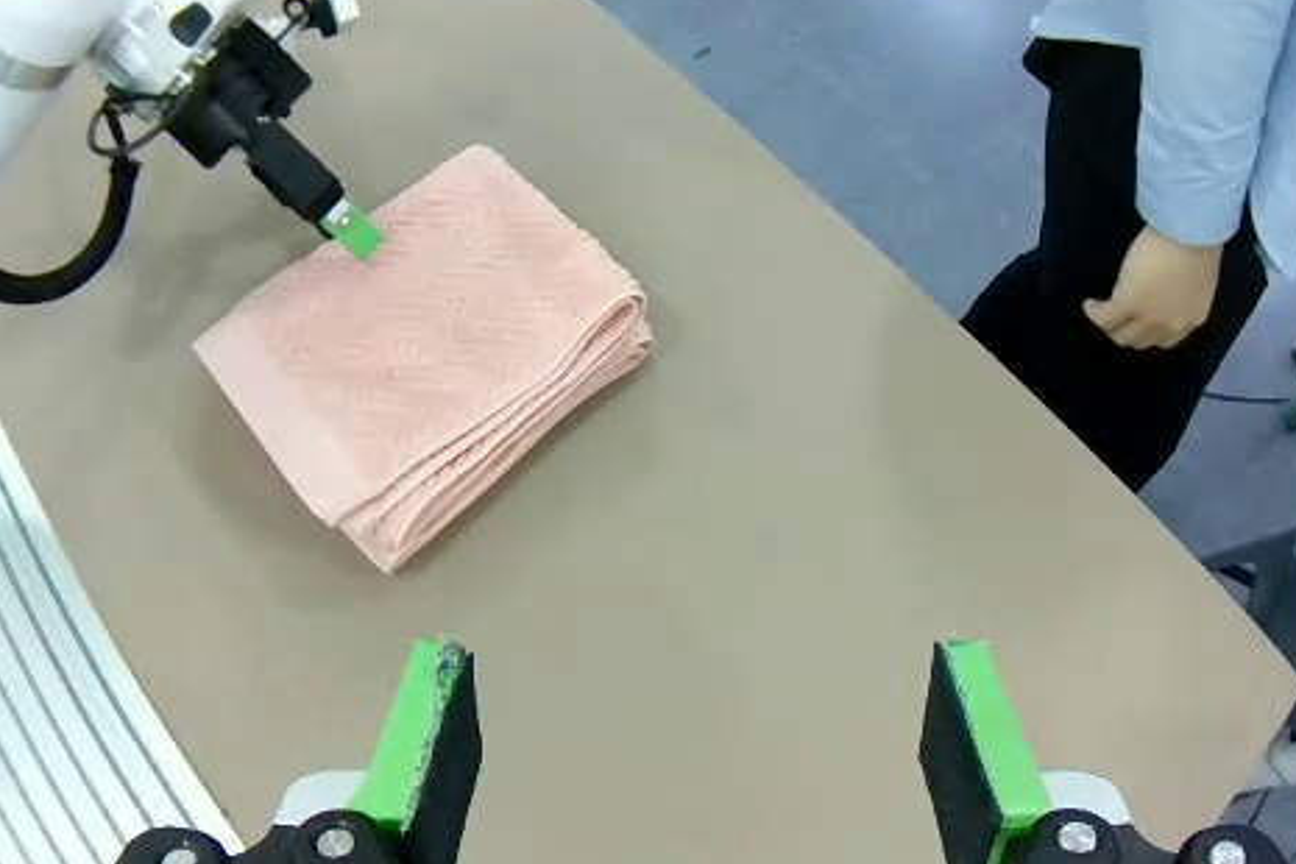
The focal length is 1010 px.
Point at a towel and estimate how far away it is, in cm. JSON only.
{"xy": [430, 352], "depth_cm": 62.1}
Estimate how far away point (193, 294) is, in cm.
69.0
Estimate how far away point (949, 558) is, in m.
0.638
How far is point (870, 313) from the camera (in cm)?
71.1
